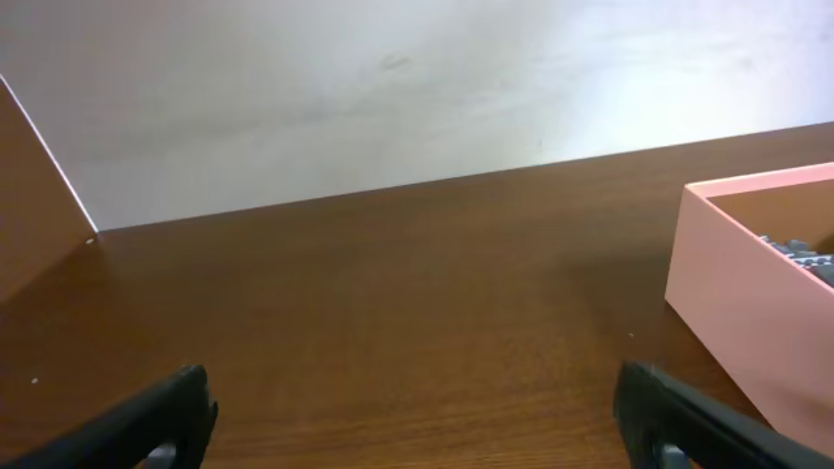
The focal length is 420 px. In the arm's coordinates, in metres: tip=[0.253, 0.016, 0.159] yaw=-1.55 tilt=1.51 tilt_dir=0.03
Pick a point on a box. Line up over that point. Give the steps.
Box: at (743, 313)
Spot straight below the gripper: below the picture
Gap right in the picture ≈ 0.175 m
Gap up in the picture ≈ 0.126 m
Picture right, in the arm's axes = (cos(yaw), sin(yaw)) = (cos(-1.55), sin(-1.55)) = (0.021, -1.000)
Picture up, in the arm's axes = (-sin(yaw), cos(yaw)) = (1.000, 0.021)
Move = gap right * picture right + gap up * picture up = 0.175 * (0.021, -1.000) + 0.126 * (1.000, 0.021) = (0.130, -0.172) m
Goal = tip + move = (0.253, 0.016) + (0.130, -0.172) = (0.383, -0.156) m
Length of the move = sqrt(0.130^2 + (-0.172)^2) = 0.216 m
Lined up already (within 0.02 m)? 0.216 >= 0.02, so no
